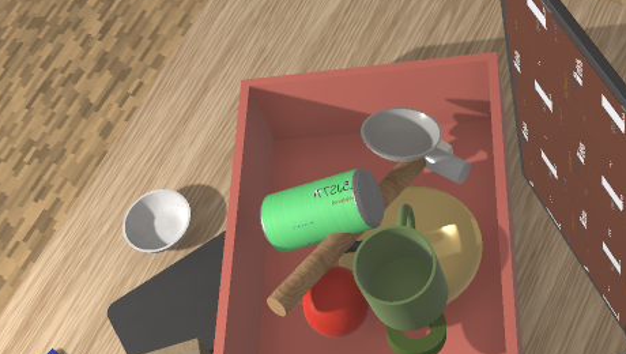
How far is the mug at (400, 275) from where the picture was taken, in meters? Round it. Digits only.
=> 1.1
Please verify whether the lens is less than 2 m from point (301, 326).
=> Yep
How far does the bowl at (402, 134) lie from the point of view of this shot, in meters? Round it. Digits only.
=> 1.2
Please determine how far apart point (340, 162) and the mug at (400, 275) are. (Unit: meters) Round it. Digits only.
=> 0.2
